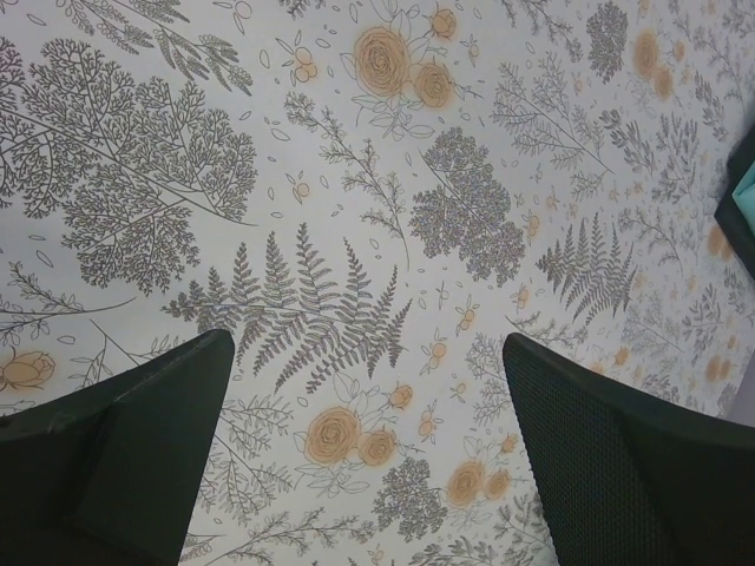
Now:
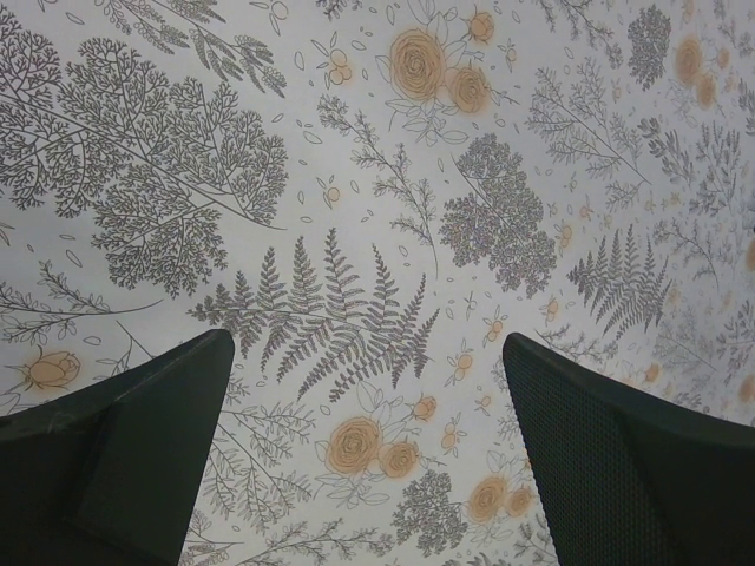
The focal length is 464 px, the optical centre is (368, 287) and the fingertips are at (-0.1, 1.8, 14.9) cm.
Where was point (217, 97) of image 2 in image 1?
[184, 96]
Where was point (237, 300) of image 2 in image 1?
[211, 295]
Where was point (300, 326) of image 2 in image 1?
[274, 319]
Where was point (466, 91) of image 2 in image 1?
[431, 86]
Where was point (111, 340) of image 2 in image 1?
[85, 338]
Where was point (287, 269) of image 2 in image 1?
[259, 264]
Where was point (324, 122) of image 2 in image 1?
[292, 119]
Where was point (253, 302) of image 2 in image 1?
[226, 297]
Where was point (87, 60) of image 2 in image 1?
[51, 61]
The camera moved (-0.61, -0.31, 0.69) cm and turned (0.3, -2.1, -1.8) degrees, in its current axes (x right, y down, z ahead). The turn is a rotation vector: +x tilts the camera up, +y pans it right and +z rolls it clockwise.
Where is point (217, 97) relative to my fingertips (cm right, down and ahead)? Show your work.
Same point in image 1: (184, 96)
Lens distortion: small
Without the rotation = (184, 96) rotated by (-0.3, 2.1, 1.8) degrees = (210, 96)
Shift in x = 210 - 217 = -7 px, too small to triangulate
Estimated depth ≈ 22.0 cm
Right of the camera = (x - centre x) · depth / focal length = (217 - 368) · 22.0 / 464 = -7.2 cm
Down from the camera = (y - centre y) · depth / focal length = (97 - 287) · 22.0 / 464 = -9.0 cm
Offset = (right, down, depth) - fingertips = (-7.2, -9.0, 22.0) - (-0.1, 1.8, 14.9) = (-7.1, -10.8, 7.1) cm
Is that point where the fingertips would close? no
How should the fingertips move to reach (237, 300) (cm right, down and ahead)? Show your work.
Same point in image 1: (211, 295)
Lens distortion: small
Without the rotation = (211, 295) rotated by (-0.3, 2.1, 1.8) degrees = (230, 293)
Shift in x = 230 - 237 = -7 px, too small to triangulate
Estimated depth ≈ 24.3 cm
Right of the camera = (x - centre x) · depth / focal length = (237 - 368) · 24.3 / 464 = -6.9 cm
Down from the camera = (y - centre y) · depth / focal length = (300 - 287) · 24.3 / 464 = 0.7 cm
Offset = (right, down, depth) - fingertips = (-6.9, 0.7, 24.3) - (-0.1, 1.8, 14.9) = (-6.8, -1.1, 9.4) cm
Is that point where the fingertips would close? no
